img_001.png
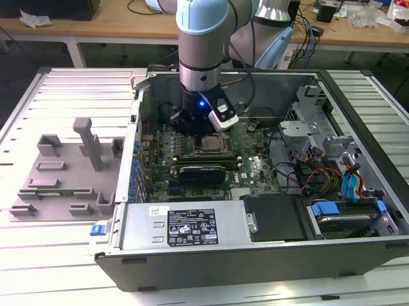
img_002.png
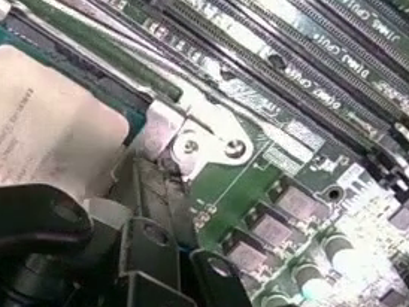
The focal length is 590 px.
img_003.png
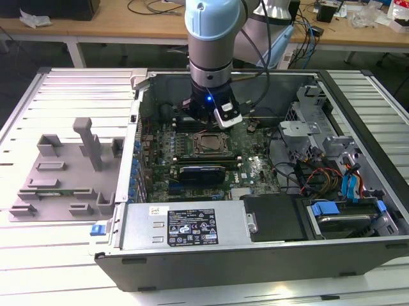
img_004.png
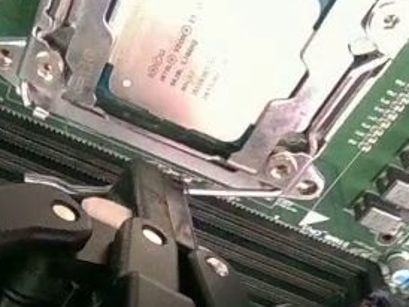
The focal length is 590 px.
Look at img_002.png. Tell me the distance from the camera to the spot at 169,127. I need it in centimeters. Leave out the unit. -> 15.2
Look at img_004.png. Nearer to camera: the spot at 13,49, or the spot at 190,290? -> spot at 190,290
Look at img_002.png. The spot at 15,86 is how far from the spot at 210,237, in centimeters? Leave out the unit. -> 7.2
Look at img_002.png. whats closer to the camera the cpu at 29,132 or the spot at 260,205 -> cpu at 29,132
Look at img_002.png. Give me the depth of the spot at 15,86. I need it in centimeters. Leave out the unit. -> 14.3
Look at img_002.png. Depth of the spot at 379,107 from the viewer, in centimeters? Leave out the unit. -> 16.3
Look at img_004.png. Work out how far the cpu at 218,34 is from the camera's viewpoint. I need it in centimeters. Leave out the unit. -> 15.0
